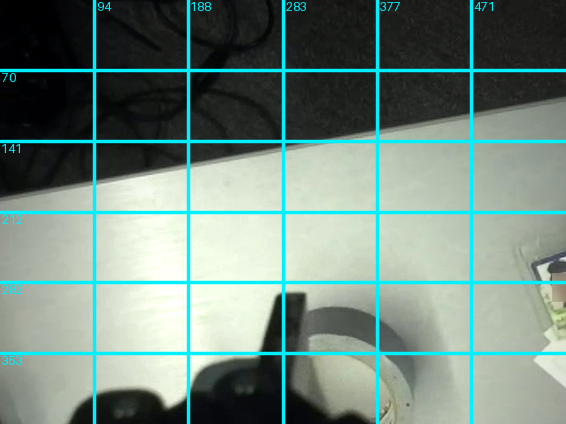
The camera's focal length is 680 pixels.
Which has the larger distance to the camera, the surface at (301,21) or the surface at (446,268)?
The surface at (301,21).
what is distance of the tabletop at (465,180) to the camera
412 millimetres.
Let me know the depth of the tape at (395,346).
423 millimetres.
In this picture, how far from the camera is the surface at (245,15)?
1140 millimetres.
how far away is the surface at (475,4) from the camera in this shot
1065 millimetres.
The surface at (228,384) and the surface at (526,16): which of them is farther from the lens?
The surface at (526,16).
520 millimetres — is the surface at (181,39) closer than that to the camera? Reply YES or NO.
NO.
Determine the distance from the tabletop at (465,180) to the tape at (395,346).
114 millimetres.
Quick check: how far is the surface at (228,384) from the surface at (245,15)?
1085 millimetres.
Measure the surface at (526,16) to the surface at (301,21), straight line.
362 millimetres.
